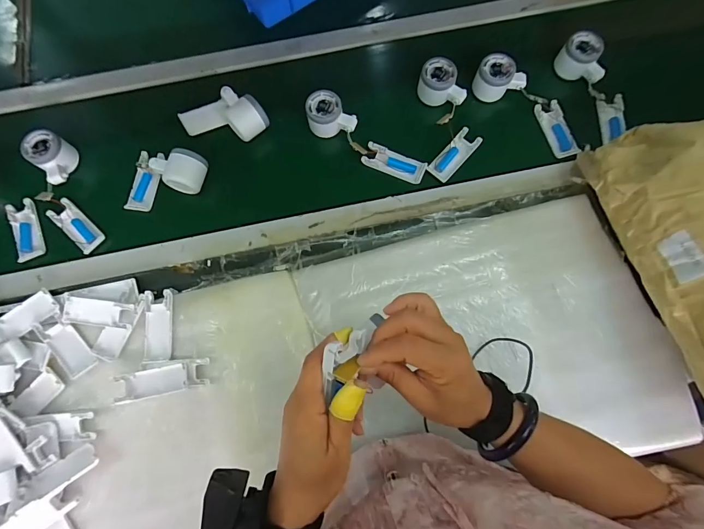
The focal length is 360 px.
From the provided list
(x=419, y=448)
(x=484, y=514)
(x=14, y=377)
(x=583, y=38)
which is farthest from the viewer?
(x=583, y=38)

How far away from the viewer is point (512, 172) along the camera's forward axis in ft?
2.01

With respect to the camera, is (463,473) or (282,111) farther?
(282,111)

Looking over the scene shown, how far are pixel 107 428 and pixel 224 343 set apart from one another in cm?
20.1

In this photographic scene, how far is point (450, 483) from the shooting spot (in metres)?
0.29

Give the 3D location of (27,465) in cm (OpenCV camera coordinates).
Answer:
(-43.0, 26.6, 48.1)

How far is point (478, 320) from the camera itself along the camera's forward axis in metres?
0.55

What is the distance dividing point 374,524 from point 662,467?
3.098ft

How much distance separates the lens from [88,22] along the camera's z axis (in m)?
0.70

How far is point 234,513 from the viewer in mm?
261

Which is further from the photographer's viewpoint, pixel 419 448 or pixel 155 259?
pixel 155 259

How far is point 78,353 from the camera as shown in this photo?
0.53 metres

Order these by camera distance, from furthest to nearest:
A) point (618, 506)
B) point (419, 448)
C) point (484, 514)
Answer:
point (419, 448), point (618, 506), point (484, 514)

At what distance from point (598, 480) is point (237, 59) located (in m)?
0.80

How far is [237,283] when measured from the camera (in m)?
0.56

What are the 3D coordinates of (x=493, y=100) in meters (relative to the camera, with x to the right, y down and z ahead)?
(0.247, -0.285, 0.633)

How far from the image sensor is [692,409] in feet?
1.68

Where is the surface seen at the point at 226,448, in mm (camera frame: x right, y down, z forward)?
(-173, 253, 501)

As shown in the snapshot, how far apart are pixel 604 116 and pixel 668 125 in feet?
0.51

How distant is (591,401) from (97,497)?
711 millimetres

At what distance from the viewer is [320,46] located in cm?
67.2

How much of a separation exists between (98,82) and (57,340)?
18.19 inches

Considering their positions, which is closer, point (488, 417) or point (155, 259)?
point (488, 417)
